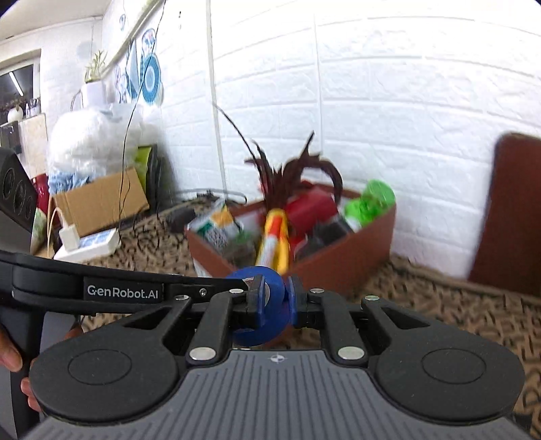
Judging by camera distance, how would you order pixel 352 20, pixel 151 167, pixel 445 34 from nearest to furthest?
pixel 445 34 → pixel 352 20 → pixel 151 167

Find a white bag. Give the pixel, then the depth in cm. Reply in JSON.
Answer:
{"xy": [91, 138], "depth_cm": 67.9}

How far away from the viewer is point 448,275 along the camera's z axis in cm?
38.4

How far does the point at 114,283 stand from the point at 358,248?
302 millimetres

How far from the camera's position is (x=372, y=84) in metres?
0.366

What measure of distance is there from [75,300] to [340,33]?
19.81 inches

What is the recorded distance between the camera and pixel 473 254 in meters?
0.341

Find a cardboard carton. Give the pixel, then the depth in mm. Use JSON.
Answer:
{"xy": [98, 200], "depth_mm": 692}

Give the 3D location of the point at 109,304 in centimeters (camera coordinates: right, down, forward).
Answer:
(-6.7, 3.3, 8.0)

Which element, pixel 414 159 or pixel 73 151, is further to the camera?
pixel 73 151

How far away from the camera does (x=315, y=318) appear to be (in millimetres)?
90

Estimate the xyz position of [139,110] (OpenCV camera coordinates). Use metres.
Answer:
(-0.550, -0.433, 0.830)

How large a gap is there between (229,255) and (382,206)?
0.227 metres

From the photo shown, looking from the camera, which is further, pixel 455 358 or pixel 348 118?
pixel 348 118

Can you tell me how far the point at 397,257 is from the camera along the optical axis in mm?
418

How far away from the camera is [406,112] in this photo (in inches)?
13.72

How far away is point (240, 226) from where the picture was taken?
401 mm

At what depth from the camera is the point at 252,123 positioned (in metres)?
0.579

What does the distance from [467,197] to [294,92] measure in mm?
382
